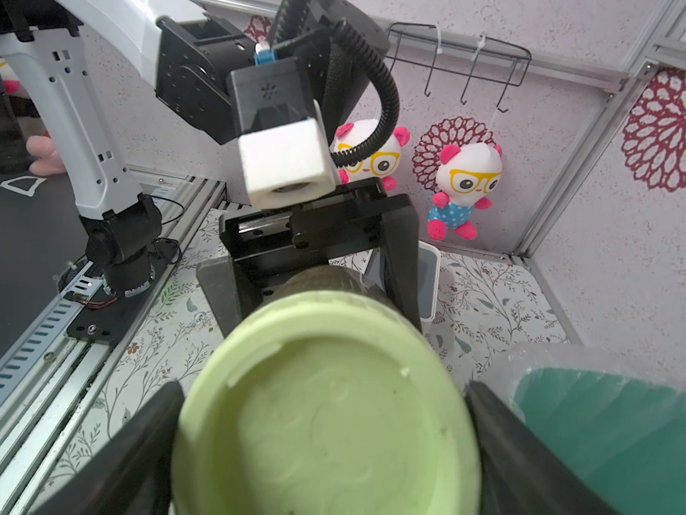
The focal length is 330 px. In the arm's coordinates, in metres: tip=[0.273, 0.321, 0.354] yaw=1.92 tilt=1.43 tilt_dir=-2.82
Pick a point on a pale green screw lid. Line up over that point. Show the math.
Pale green screw lid: pixel (323, 416)
Spot straight below the gripper: (326, 404)
Error right in the picture ≈ -0.003 m
Error up in the picture ≈ -0.009 m
Picture right, in the arm's axes = (cos(yaw), sin(yaw)) = (cos(1.92), sin(1.92)) = (-0.342, 0.940)
Picture up, in the arm's axes = (-sin(yaw), cos(yaw)) = (-0.940, -0.342)
Move = error right · picture right + error up · picture up = -0.003 · (-0.342, 0.940) + (-0.009) · (-0.940, -0.342) = (0.009, 0.000) m
New position = tip + move = (0.273, 0.321) + (0.009, 0.000) = (0.282, 0.321) m
Length of the move = √(0.009² + 0.000²) = 0.009 m
Lined up already (within 0.02 m)? 0.009 < 0.02, so yes
